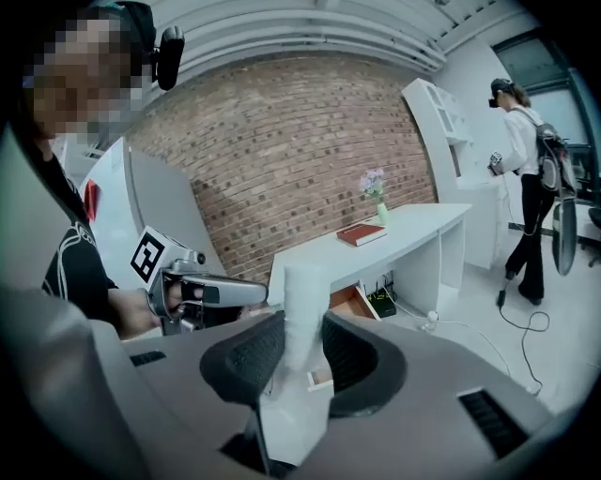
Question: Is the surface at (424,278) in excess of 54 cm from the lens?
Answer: Yes.

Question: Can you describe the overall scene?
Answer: This is a wide, fisheye view of a white room with a brick wall, with a gripper's dark jaws in the foreground. A white desk holds a red book and a vase of flowers. One person is close by on the left with a hand-held device, and another wearing a headset and a backpack stands on the right.

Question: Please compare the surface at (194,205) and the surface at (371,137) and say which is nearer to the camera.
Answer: surface at (194,205)

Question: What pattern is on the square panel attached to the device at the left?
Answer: A black-and-white square marker

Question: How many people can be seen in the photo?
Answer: There are two people in view.

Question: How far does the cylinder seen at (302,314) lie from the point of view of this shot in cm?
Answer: 10.4

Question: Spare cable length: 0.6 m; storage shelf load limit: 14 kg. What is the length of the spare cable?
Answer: 0.6 m

